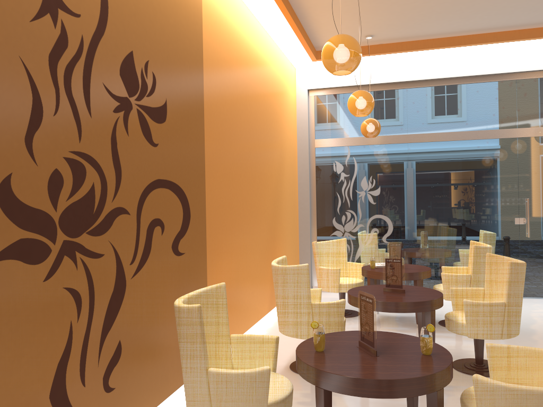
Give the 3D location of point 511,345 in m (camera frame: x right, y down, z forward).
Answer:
(1.42, 0.84, 2.77)

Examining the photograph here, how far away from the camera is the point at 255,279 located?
5.67 metres

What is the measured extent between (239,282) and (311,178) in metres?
3.46

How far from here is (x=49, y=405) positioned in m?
2.34

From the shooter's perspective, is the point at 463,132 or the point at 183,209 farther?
the point at 463,132

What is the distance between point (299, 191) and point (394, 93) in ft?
7.44

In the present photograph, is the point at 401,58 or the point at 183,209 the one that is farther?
the point at 401,58

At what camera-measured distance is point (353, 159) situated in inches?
314

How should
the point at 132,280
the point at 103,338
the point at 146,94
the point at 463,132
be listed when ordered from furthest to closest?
1. the point at 463,132
2. the point at 146,94
3. the point at 132,280
4. the point at 103,338

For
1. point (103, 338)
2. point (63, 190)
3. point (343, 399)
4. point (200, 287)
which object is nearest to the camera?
point (63, 190)

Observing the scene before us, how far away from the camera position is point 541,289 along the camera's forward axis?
723cm

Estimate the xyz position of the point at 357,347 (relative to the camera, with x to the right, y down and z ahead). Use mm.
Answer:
(505, 849, 2772)

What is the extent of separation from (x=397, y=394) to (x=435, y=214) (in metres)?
5.79

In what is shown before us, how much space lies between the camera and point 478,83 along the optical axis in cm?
745

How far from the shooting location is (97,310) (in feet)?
8.93

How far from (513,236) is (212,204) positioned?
17.2ft

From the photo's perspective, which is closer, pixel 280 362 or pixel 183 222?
pixel 183 222

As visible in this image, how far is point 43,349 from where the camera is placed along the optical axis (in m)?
2.30

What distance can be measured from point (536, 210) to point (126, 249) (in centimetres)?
655

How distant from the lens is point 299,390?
3851mm

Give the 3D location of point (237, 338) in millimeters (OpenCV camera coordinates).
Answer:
(-220, 887, 3078)

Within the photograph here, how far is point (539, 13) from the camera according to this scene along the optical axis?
20.5ft

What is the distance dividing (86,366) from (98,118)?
4.65ft
